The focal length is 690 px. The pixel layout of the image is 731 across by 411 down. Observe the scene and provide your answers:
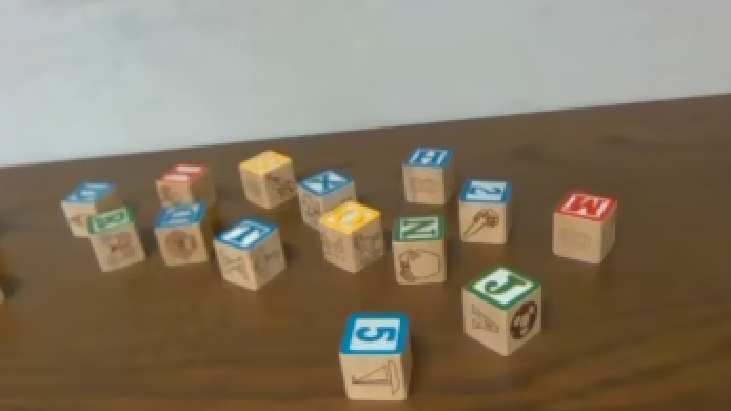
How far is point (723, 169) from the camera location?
1.581 ft

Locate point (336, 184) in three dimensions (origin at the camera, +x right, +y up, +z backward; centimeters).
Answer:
(-1.9, 1.4, -46.5)

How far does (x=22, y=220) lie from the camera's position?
0.55 meters

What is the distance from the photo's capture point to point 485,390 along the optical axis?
0.33m

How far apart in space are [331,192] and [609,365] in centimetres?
21.1

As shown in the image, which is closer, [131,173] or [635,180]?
[635,180]

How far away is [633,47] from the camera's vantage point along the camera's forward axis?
22.94 inches

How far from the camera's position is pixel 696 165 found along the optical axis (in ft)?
1.62

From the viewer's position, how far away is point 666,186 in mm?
471

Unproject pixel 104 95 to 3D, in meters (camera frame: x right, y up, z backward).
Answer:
(-0.230, 0.096, -0.613)

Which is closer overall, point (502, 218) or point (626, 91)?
point (502, 218)

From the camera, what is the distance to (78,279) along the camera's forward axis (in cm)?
45.9

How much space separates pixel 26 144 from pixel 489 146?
1.380ft

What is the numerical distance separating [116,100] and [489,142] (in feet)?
1.08

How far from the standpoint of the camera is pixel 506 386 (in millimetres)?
327

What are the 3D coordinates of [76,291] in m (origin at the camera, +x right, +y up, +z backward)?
(-0.187, -0.056, -0.446)

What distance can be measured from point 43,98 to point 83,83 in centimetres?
4.1

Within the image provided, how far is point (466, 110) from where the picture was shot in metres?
0.61

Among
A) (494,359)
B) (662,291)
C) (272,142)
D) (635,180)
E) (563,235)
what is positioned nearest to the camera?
(494,359)

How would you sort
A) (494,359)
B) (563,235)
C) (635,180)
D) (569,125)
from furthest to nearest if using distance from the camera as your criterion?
(569,125), (635,180), (563,235), (494,359)

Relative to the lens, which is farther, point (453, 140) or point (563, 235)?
point (453, 140)

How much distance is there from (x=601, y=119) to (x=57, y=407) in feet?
1.52

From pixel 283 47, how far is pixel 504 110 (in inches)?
7.95
